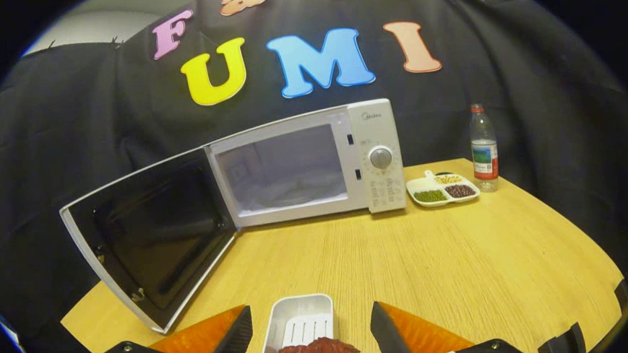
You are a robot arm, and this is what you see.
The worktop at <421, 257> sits 293 millimeters from the camera.
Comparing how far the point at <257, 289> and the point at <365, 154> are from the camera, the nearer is the point at <257, 289>.
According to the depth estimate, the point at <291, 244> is 420 millimeters from the camera.
